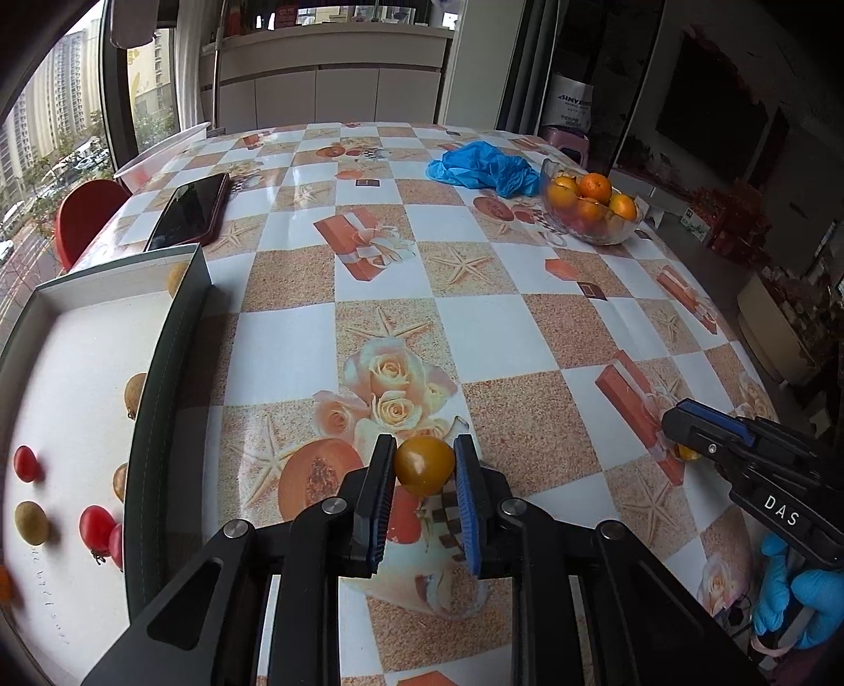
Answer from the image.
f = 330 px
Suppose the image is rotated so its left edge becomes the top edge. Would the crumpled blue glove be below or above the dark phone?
below
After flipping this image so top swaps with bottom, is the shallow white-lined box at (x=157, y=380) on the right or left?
left
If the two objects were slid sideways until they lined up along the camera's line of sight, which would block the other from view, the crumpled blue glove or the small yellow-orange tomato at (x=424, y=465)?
the small yellow-orange tomato
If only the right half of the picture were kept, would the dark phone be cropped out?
yes
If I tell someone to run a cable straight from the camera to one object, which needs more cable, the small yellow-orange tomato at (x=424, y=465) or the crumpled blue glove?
the crumpled blue glove
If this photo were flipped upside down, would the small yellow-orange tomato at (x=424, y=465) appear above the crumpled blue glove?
yes
